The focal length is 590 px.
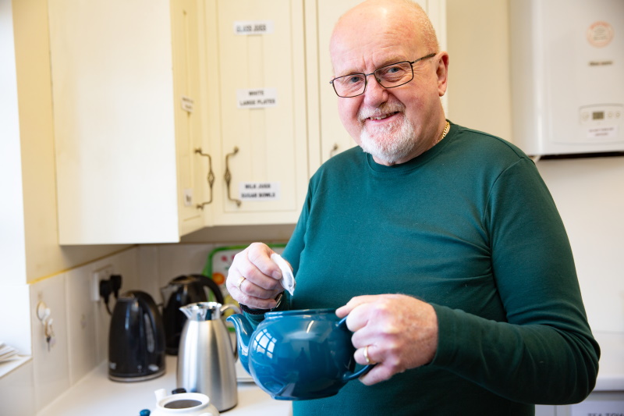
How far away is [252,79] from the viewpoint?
1.99 meters

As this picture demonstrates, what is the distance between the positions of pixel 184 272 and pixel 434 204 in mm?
1574

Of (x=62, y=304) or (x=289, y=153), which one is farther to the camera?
(x=289, y=153)

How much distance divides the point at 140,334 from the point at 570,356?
51.0 inches

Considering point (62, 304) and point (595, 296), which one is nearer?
point (62, 304)

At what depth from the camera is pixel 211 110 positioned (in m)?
2.00

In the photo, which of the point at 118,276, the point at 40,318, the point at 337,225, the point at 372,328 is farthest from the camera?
the point at 118,276

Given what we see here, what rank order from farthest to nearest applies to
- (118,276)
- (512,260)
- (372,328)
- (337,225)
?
(118,276)
(337,225)
(512,260)
(372,328)

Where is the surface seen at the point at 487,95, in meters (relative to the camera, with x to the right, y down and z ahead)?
(0.68, -0.43, 2.28)

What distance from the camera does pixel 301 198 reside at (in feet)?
6.61

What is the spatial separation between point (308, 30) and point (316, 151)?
40 cm

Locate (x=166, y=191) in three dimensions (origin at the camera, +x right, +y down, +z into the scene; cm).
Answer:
(-41, -5, 167)

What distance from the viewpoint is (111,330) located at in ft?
5.86

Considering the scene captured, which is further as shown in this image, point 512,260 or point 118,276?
point 118,276

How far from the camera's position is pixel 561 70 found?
6.59 feet

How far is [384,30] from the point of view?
1.01 metres

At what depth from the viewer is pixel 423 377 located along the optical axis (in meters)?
0.96

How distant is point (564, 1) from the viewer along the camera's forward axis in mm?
1985

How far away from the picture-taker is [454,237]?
3.17 ft

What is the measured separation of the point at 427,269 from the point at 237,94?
120 centimetres

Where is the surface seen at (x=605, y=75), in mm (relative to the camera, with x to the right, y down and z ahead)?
(994, -449, 1999)

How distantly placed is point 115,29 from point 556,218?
4.27 ft

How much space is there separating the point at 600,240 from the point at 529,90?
24.9 inches
